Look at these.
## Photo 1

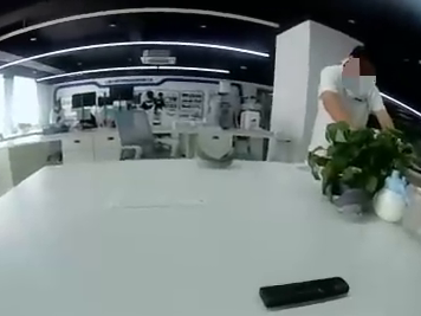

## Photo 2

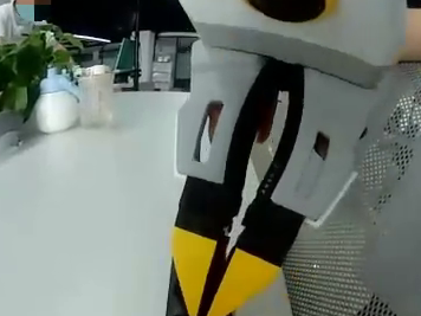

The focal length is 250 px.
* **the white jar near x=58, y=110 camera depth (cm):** 48.9
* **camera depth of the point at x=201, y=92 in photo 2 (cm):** 10.9
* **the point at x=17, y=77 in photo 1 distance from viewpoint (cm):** 415.7
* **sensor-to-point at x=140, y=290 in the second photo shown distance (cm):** 14.3
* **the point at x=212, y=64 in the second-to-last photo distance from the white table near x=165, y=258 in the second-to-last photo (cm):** 601.1
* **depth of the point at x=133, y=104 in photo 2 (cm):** 89.4
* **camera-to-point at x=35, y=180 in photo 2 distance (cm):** 28.2
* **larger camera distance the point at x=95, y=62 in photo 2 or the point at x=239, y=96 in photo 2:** point at x=95, y=62 in photo 2
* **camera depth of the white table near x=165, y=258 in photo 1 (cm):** 39.0
